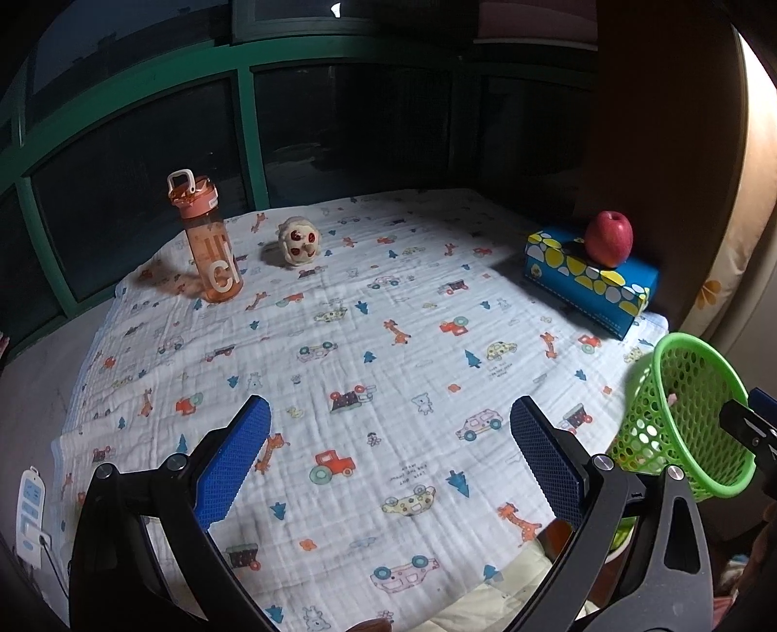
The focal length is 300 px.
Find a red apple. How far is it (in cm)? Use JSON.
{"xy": [608, 233], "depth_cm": 33.7}
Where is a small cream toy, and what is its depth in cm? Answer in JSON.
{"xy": [297, 236], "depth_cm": 49.9}
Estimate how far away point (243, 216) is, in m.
0.601
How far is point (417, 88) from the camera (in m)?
0.649
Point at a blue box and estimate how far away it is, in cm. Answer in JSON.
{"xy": [613, 297], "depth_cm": 34.8}
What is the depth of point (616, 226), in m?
0.331
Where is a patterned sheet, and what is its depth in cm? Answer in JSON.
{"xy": [389, 492], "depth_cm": 24.1}
